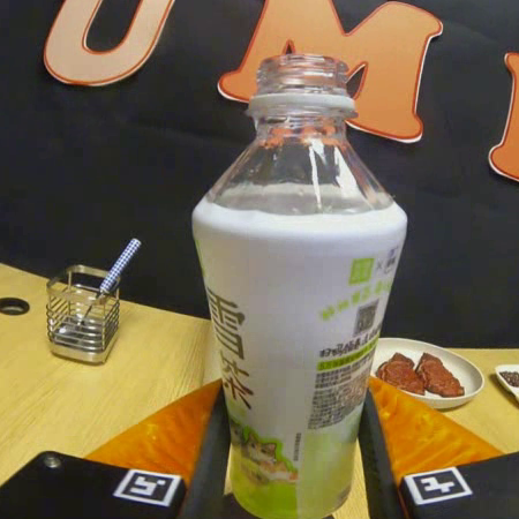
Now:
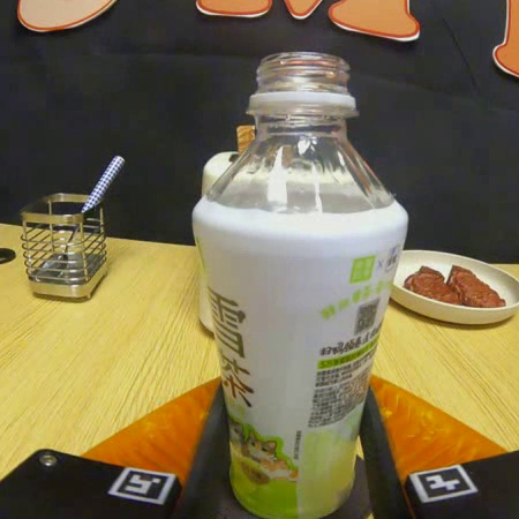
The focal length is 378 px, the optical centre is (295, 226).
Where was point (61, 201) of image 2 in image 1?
[81, 272]
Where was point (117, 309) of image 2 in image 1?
[129, 375]
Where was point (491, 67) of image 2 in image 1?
[485, 168]
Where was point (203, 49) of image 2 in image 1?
[222, 133]
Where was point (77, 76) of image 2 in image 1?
[99, 139]
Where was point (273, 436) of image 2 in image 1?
moved
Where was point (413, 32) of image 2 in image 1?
[416, 134]
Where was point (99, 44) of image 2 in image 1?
[122, 108]
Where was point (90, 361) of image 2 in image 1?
[109, 423]
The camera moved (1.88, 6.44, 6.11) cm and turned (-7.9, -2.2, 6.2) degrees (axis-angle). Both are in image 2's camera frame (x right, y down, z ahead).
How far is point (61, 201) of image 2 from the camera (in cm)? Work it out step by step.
In image 1: (81, 272)
Lens distortion: too large to triangulate
Depth by eye ≈ 35.9 cm
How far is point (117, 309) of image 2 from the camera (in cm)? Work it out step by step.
In image 1: (129, 375)
Lens distortion: too large to triangulate
Depth by eye ≈ 31.1 cm
